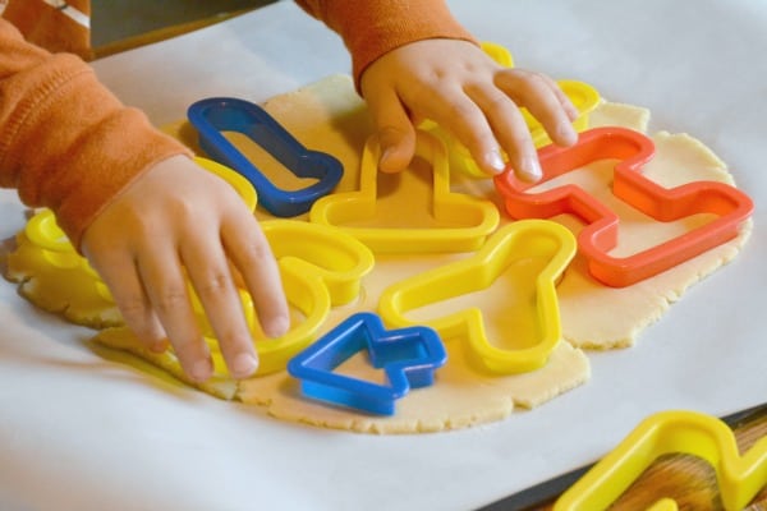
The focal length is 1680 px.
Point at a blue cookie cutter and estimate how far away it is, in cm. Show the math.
Position in the image: (272, 144)
Opposite edges: (192, 104), (326, 194)
Apparent span = sqrt((326 - 192)**2 + (194 - 104)**2) = 161 px
Actual span ~ 7.2 cm
Distance from the camera = focal length * actual span / apparent span = 1680 * 7.2 / 161 = 75.1 cm
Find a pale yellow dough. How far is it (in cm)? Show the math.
Position in the image: (460, 377)
Opposite edges: (97, 336), (742, 244)
Apparent span = sqrt((742 - 97)**2 + (336 - 244)**2) = 652 px
Actual span ~ 25.6 cm
Distance from the camera = focal length * actual span / apparent span = 1680 * 25.6 / 652 = 66.0 cm
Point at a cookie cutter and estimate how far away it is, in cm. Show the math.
Position in the image: (633, 196)
Opposite edges: (497, 175), (738, 231)
Apparent span = sqrt((738 - 497)**2 + (231 - 175)**2) = 247 px
Actual span ~ 10.4 cm
Distance from the camera = focal length * actual span / apparent span = 1680 * 10.4 / 247 = 70.7 cm
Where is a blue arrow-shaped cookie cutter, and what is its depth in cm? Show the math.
Position in the image: (384, 354)
Opposite edges: (290, 373), (445, 353)
Apparent span = sqrt((445 - 290)**2 + (373 - 353)**2) = 156 px
Actual span ~ 5.8 cm
Distance from the camera = focal length * actual span / apparent span = 1680 * 5.8 / 156 = 62.5 cm
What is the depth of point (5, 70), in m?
0.649
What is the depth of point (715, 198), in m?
0.710
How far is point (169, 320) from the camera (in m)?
0.601
